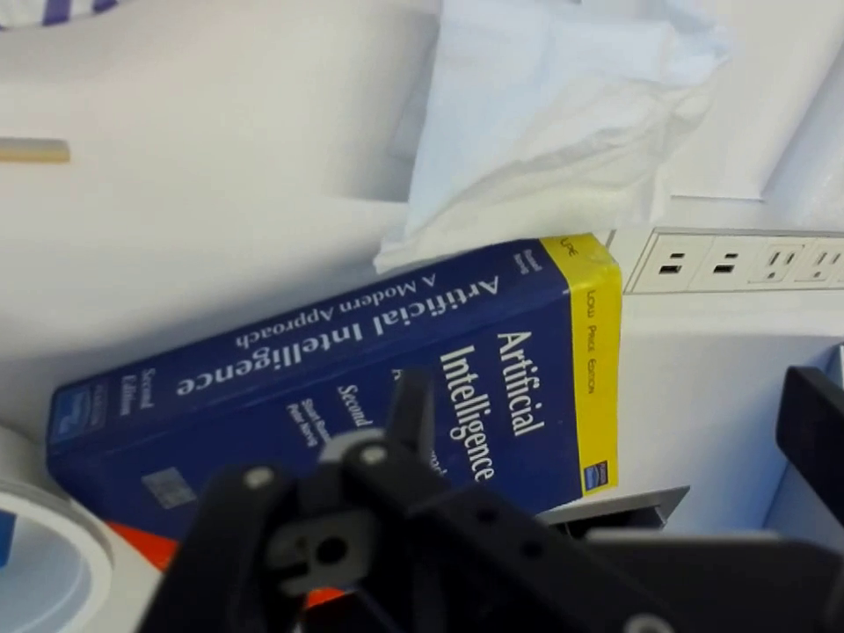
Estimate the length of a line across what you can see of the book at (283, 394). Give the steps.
True size ≈ 25.0 cm
Edge pixels: (49, 411), (617, 370)
Size in the image = √((617 - 49)² + (411 - 370)²) = 569 px
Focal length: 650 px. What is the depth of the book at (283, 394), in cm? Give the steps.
Distance from the camera = focal length × true size / size in the image = 650 × 25.0 / 569 = 28.6 cm
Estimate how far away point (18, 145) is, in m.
0.207
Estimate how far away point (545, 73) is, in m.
0.252
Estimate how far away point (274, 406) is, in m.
0.262
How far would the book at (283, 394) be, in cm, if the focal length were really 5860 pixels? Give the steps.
Distance from the camera = focal length × true size / size in the image = 5860 × 25.0 / 569 = 257.5 cm
